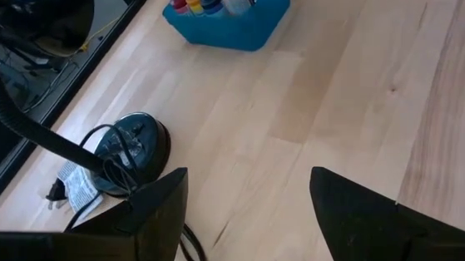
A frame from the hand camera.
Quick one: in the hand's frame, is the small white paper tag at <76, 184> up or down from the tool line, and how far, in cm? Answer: It's 15.4 centimeters down in the gripper's frame.
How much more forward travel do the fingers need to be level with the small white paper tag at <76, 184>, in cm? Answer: 25.4 centimeters along the approach axis.
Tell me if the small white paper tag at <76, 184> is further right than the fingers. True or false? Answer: False.
